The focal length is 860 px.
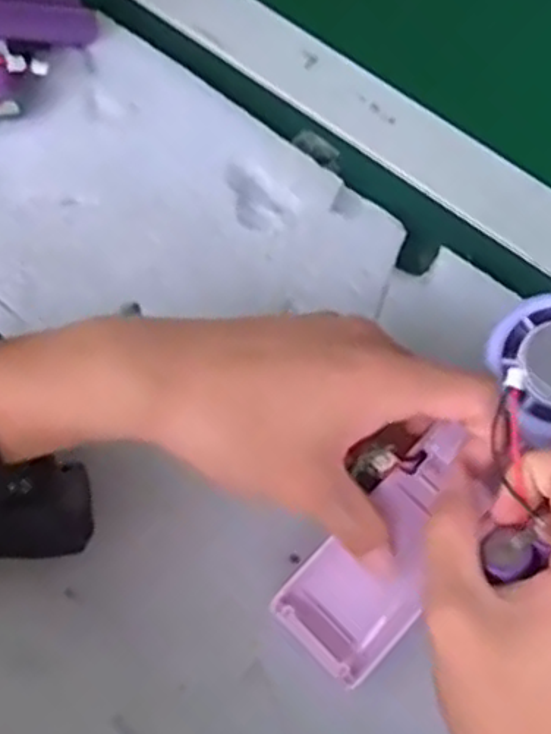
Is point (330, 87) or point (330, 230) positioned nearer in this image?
point (330, 230)

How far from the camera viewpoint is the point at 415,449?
1.121 ft

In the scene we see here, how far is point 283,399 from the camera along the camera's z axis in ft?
0.967

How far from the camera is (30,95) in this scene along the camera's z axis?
41.6 cm

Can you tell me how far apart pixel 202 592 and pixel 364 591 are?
0.063 m

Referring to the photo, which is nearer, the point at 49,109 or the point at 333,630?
the point at 333,630

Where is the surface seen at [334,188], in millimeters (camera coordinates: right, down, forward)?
(28, -85, 404)

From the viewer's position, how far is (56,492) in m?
0.328

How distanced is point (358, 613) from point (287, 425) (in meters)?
0.086

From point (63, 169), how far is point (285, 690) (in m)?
0.248

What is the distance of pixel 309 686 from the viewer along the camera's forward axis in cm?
33.3

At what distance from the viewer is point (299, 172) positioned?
40.5cm

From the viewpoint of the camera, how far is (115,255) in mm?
391

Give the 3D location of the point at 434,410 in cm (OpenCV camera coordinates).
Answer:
(5.6, 1.5, 30.5)

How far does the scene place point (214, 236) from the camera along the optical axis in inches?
15.62

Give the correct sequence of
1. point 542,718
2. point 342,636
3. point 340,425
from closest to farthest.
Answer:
point 542,718
point 340,425
point 342,636

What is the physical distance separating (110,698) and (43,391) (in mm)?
124

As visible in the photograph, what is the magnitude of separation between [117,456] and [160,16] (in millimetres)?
257

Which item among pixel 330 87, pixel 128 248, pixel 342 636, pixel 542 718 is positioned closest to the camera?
pixel 542 718

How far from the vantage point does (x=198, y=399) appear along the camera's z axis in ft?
0.956

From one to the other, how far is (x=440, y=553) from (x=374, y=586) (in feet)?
0.171

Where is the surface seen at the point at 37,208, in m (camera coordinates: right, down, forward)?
(-0.109, -0.073, 0.400)

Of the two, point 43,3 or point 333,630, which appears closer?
point 333,630
